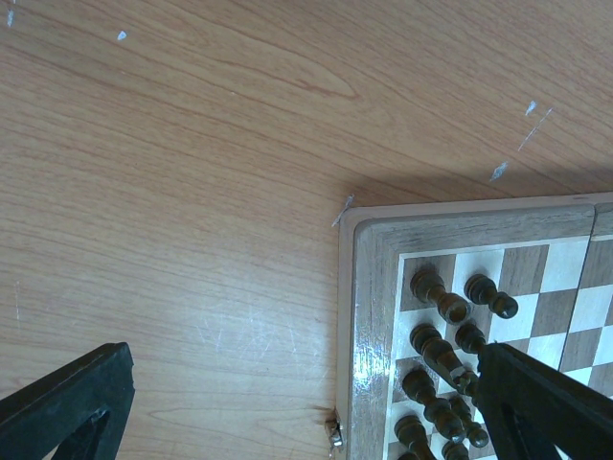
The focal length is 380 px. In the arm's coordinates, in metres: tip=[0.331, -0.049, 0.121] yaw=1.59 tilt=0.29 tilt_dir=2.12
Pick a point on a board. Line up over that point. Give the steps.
Board: pixel (543, 249)
Going straight down, the gripper lands at: (253, 241)
Error right in the picture ≈ 0.158 m
Error up in the picture ≈ -0.009 m
Picture right, in the arm's axes = (cos(yaw), sin(yaw)) = (cos(1.59), sin(1.59)) = (-0.019, 1.000)
Picture up, in the arm's axes = (-sin(yaw), cos(yaw)) = (-1.000, -0.019)
Move = error right × picture right + error up × picture up = 0.158 × (-0.019, 1.000) + (-0.009) × (-1.000, -0.019) = (0.006, 0.158) m
Goal = tip + move = (0.331, -0.049) + (0.006, 0.158) = (0.337, 0.109) m
Distance to move = √(0.006² + 0.158²) = 0.158 m
Lined up before moving (within 0.02 m)? 0.158 ≥ 0.02, so no
